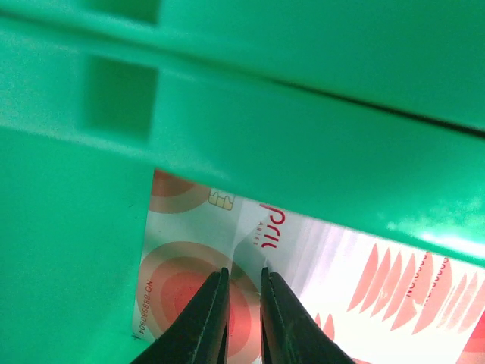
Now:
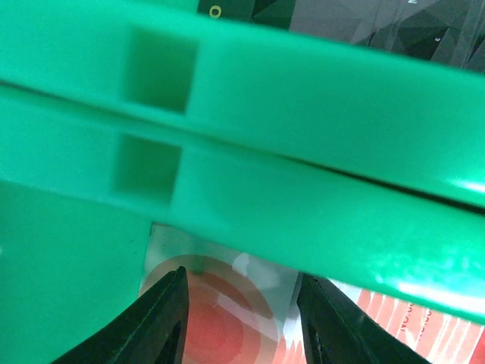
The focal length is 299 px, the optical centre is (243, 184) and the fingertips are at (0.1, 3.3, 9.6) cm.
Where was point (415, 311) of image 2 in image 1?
[422, 276]
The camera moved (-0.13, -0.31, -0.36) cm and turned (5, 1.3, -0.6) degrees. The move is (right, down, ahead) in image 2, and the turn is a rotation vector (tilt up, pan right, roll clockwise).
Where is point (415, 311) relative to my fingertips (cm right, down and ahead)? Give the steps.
Match in image 1: (422, 276)
Lens distortion: small
Without the rotation = (422, 276) rotated by (-5, -1.3, 0.6) degrees = (417, 306)
Parallax in y = 306 - 311 = -5 px, too small to triangulate
Depth ≈ 9.4 cm
Right of the camera = (x - centre x) · depth / focal length = (415 - 243) · 9.4 / 299 = 5.4 cm
Down from the camera = (y - centre y) · depth / focal length = (311 - 184) · 9.4 / 299 = 4.0 cm
From the fingertips = (right, down, depth) - fingertips = (5.4, 4.0, 9.4) - (0.1, 3.3, 9.6) = (5.3, 0.7, -0.2) cm
Between the fingers? no
